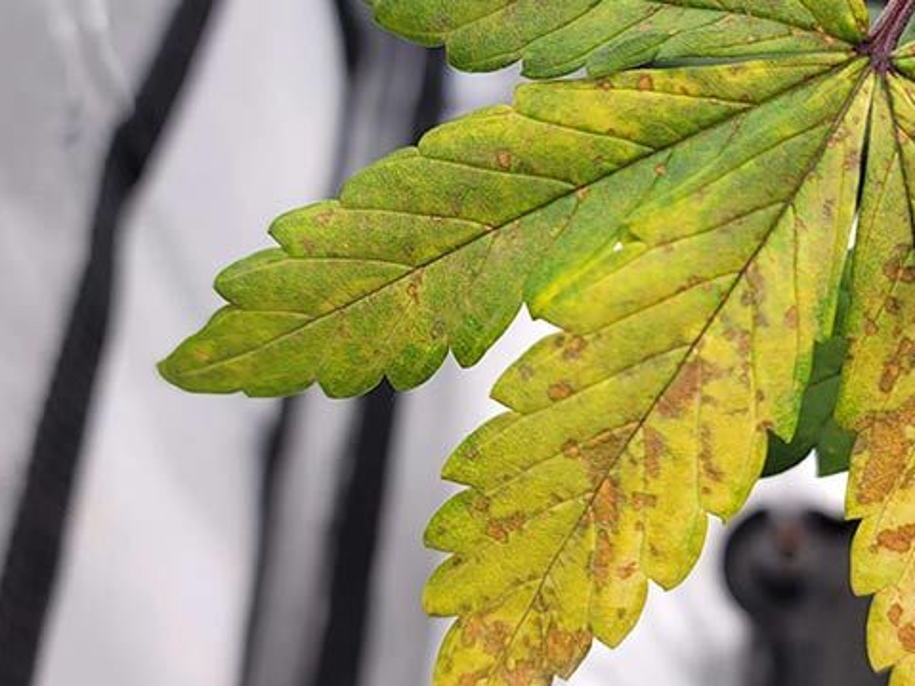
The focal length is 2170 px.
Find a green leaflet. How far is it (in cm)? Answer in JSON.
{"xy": [457, 228], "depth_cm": 26.5}
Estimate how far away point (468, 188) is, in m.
0.263
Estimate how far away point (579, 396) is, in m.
0.257
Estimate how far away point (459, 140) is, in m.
0.262
